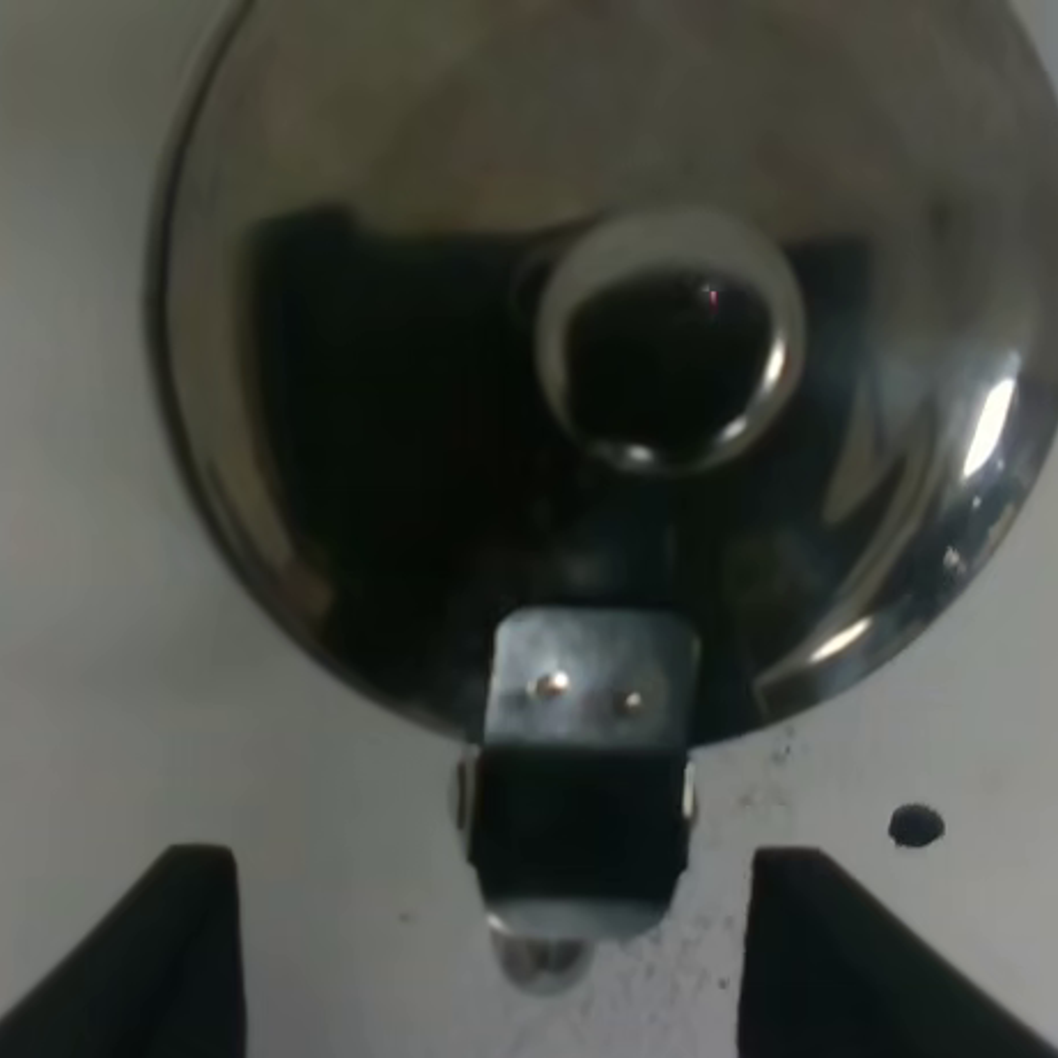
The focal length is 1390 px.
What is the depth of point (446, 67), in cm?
11.6
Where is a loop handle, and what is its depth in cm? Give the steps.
Position in the image: (584, 806)
Edges: (567, 942), (583, 610)
Apparent span = sqrt((583 - 567)^2 + (942 - 610)^2) = 332 px
Real span ≈ 2.8 cm
Distance = focal length * real span / apparent span = 1390 * 2.8 / 332 = 11.7 cm
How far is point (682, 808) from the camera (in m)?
0.115
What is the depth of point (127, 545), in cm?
21.0
